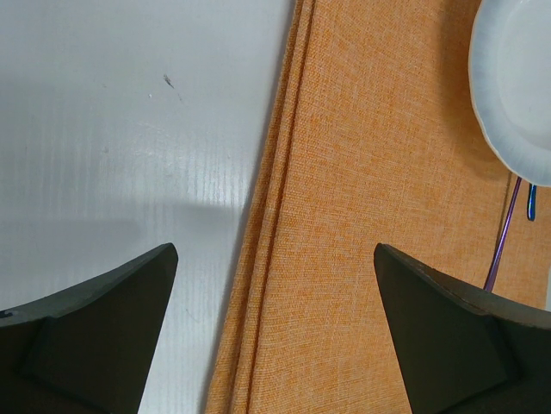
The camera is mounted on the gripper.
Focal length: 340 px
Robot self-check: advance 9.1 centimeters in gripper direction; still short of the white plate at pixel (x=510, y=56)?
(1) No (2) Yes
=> (2) Yes
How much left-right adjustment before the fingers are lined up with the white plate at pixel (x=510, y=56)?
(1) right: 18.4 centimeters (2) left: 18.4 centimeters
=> (1) right: 18.4 centimeters
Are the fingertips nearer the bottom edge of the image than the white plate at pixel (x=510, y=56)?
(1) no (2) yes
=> (2) yes
